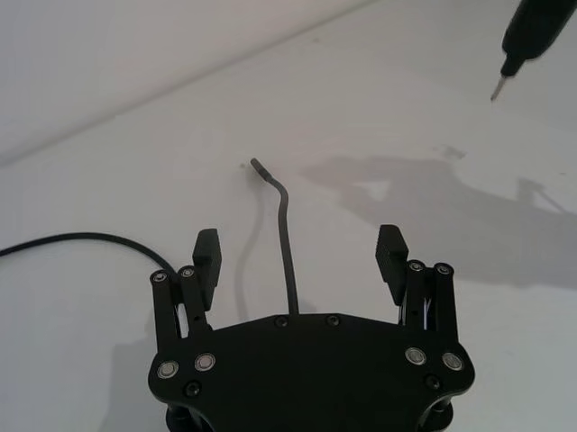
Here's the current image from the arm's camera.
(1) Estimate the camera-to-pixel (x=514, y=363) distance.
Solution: 23.7 cm
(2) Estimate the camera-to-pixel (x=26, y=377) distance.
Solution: 22.4 cm
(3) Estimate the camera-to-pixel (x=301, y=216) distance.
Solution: 32.5 cm
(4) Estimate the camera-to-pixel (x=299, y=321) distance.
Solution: 11.7 cm
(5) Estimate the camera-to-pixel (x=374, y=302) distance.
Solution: 26.7 cm
